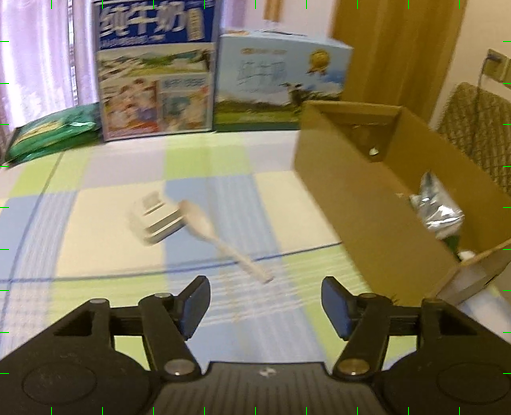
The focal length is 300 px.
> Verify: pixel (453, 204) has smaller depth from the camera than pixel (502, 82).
Yes
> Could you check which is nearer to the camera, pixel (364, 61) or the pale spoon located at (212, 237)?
The pale spoon located at (212, 237)
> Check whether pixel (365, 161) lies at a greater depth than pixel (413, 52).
No
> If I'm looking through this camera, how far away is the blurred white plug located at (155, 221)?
0.356 m
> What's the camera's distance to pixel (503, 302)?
0.321 m
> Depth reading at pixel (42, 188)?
0.409 m
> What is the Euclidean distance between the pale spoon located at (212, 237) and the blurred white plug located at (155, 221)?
0.076 m
